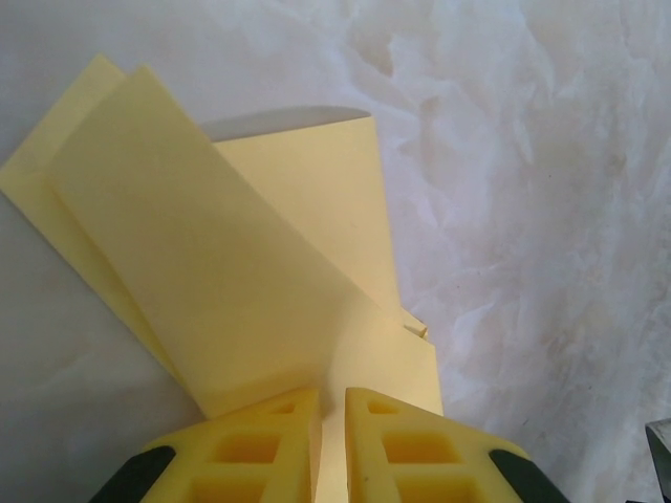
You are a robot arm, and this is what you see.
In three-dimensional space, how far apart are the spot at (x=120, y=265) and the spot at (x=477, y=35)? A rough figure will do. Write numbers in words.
Eleven centimetres.
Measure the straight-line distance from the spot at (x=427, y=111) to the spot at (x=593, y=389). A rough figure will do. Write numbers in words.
Eighteen centimetres.
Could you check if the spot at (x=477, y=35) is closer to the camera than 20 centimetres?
Yes.
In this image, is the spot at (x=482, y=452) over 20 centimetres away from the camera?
No.
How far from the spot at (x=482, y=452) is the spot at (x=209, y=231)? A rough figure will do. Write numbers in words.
Six centimetres.
